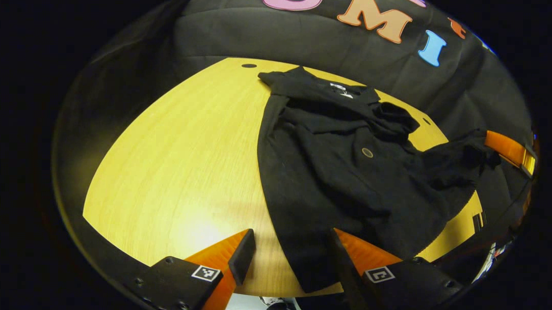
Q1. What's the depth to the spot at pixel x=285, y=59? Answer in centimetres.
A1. 60.3cm

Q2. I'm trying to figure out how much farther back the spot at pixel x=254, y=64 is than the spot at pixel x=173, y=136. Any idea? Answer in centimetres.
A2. 27.1cm

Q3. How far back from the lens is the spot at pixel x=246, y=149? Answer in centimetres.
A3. 20.5cm

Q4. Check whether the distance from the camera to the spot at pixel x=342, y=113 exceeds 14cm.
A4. yep

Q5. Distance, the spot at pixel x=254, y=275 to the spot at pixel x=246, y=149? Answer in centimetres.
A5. 16.3cm

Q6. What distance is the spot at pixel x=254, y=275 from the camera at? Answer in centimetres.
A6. 10.5cm

